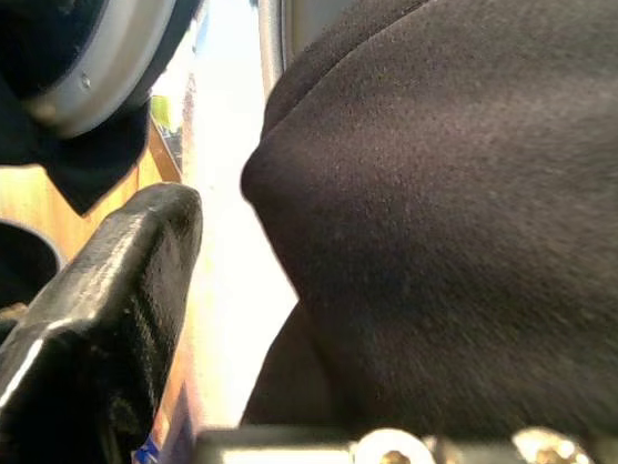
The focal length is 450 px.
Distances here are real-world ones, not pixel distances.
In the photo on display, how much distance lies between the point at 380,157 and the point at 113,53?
25.1cm

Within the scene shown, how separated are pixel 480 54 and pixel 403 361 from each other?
0.153 ft

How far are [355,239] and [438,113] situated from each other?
0.02 meters

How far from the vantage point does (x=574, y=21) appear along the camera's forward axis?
0.06 meters

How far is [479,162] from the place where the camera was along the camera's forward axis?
60 millimetres

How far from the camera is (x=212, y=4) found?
247 mm

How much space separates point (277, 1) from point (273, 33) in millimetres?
16

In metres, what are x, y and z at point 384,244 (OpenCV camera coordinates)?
(0.011, 0.002, 0.067)

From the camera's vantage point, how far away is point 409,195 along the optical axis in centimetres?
6.5

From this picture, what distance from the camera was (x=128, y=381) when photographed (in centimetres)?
6.4

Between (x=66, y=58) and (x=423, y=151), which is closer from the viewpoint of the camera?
(x=423, y=151)

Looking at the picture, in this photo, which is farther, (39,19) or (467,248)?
(39,19)

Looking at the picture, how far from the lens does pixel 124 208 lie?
0.08 meters

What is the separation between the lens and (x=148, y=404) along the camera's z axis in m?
0.07

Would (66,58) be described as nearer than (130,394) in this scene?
No

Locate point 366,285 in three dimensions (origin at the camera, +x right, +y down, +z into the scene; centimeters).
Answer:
(0.9, 0.8, 7.0)

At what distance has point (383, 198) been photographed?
6.8cm

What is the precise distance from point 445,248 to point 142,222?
4.7 cm

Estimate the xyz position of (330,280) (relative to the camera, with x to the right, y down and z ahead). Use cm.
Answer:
(0.4, 0.8, 7.6)

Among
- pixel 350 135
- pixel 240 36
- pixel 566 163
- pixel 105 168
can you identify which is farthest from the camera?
pixel 105 168

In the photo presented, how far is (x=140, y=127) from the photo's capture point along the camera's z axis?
12.29 inches

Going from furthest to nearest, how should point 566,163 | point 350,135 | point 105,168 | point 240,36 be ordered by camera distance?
point 105,168 → point 240,36 → point 350,135 → point 566,163

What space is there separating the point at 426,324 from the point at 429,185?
2.0cm
